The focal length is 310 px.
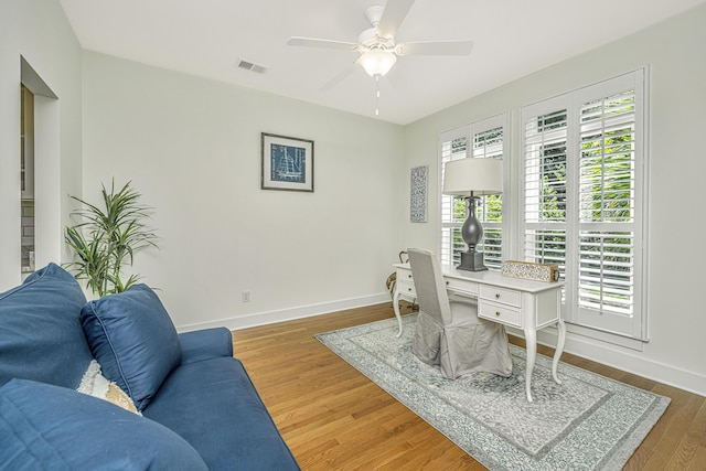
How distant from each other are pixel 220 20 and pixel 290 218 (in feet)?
6.53

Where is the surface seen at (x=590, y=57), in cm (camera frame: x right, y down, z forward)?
(198, -148, 260)

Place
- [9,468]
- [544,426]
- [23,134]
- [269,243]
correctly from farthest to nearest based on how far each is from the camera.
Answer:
1. [269,243]
2. [23,134]
3. [544,426]
4. [9,468]

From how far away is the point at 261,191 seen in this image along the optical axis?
3.50 meters

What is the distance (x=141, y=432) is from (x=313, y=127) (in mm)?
3673

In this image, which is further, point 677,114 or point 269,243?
point 269,243

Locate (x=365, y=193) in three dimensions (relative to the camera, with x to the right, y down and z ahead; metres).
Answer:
(0.17, -0.57, 4.28)

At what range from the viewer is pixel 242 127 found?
3.36 meters

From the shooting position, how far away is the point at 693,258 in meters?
2.14

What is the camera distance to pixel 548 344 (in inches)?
114

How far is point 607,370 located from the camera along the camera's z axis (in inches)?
95.2

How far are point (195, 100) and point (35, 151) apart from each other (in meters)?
1.42

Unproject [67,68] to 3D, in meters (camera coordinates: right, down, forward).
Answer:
(-2.06, -1.20, 2.26)

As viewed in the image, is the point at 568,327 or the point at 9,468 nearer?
the point at 9,468

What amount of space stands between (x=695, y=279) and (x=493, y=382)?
1533 mm

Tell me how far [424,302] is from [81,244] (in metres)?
2.62

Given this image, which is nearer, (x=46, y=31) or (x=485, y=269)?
(x=46, y=31)

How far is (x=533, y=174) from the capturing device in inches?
116

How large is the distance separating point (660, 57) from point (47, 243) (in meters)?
4.48

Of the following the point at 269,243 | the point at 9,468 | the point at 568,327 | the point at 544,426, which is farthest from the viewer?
the point at 269,243

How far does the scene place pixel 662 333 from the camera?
2266mm

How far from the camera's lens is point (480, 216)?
11.3ft

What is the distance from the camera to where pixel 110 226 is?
259cm
